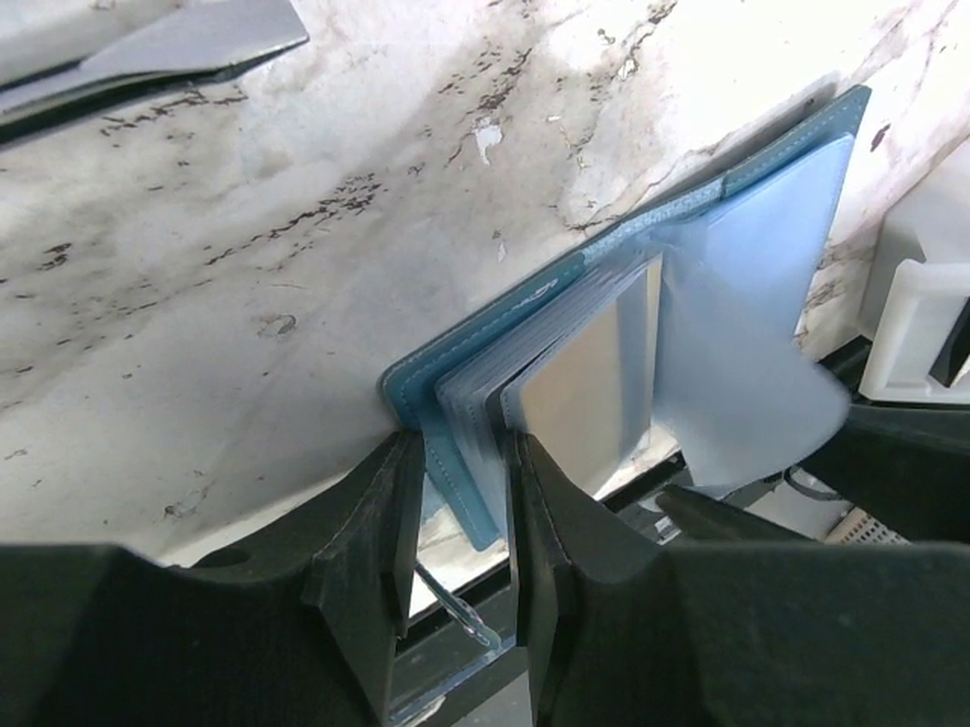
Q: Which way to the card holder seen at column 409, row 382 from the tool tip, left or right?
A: Left.
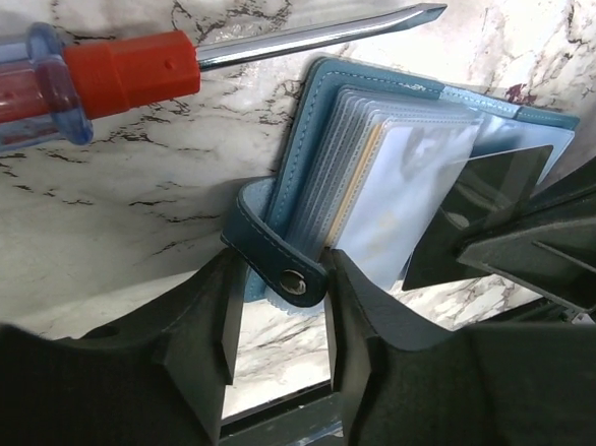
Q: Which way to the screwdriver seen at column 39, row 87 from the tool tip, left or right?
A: Left.
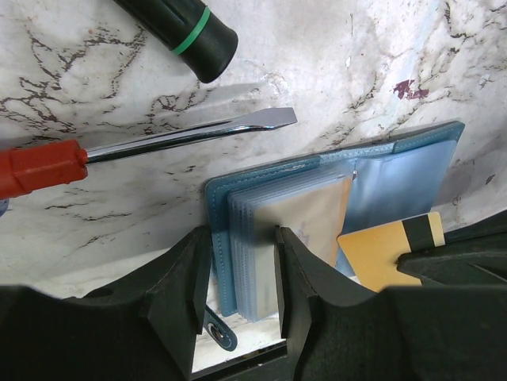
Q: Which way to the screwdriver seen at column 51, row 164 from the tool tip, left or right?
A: Left.
